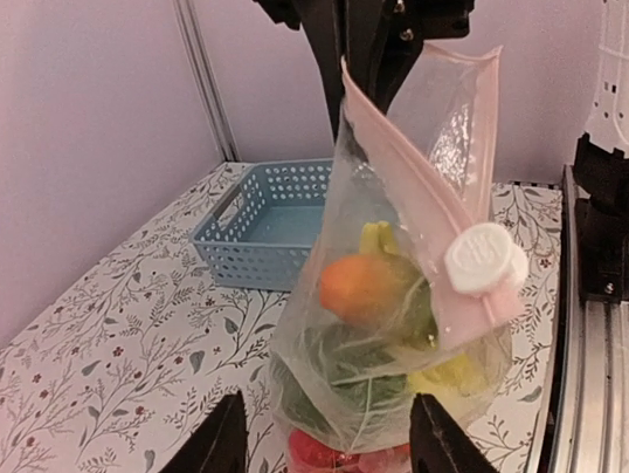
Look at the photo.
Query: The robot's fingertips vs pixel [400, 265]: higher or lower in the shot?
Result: lower
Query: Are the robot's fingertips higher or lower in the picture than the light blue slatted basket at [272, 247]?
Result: lower
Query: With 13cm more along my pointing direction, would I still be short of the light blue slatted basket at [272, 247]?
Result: yes
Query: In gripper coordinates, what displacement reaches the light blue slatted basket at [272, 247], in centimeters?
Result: left by 6, down by 14 and forward by 32
